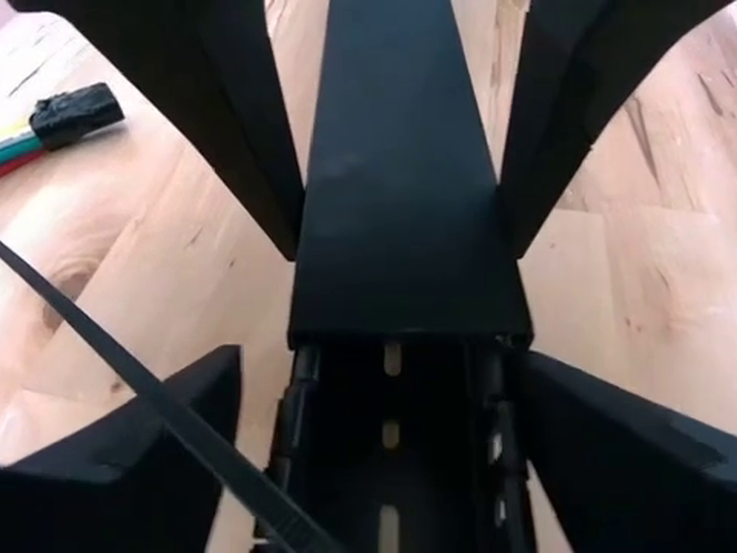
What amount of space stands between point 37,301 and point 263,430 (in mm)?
94

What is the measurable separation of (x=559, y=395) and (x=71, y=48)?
0.999ft

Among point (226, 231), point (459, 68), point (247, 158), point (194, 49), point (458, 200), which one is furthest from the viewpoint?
point (226, 231)

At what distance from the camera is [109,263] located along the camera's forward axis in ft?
0.571

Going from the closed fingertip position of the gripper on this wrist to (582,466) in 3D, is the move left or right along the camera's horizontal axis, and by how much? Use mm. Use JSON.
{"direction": "right", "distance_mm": 31}

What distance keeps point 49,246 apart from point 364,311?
14.5 centimetres

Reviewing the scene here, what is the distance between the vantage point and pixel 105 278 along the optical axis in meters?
0.169

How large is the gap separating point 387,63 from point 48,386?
140 mm

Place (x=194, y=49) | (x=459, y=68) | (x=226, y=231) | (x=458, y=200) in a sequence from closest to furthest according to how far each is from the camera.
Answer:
1. (x=194, y=49)
2. (x=458, y=200)
3. (x=459, y=68)
4. (x=226, y=231)

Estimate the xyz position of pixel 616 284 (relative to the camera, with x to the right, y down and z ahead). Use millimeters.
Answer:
(85, 3, 175)

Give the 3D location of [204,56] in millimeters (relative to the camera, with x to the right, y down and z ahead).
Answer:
(-22, -30, 67)

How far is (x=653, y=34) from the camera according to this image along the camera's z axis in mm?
66

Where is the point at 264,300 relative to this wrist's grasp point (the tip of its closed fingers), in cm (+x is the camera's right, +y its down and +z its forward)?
(-3.9, -1.2, 5.7)

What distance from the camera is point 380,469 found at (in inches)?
3.62

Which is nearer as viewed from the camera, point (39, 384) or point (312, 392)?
point (312, 392)

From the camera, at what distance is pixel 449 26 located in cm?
15.8

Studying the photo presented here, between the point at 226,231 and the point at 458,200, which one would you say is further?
the point at 226,231

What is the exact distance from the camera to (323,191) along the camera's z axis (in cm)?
11.2

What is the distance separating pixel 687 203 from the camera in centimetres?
20.1

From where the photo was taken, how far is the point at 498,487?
0.277 feet

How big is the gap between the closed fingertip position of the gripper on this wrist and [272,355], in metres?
0.056

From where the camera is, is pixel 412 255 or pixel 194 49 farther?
pixel 412 255

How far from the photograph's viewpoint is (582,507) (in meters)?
0.082

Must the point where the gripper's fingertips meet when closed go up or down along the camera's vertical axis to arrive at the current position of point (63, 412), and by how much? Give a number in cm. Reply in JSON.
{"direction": "down", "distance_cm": 2.0}

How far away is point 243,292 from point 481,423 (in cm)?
10.0

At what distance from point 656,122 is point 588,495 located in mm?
210

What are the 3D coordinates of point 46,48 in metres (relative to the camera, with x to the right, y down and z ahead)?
(-0.179, -0.127, 0.265)
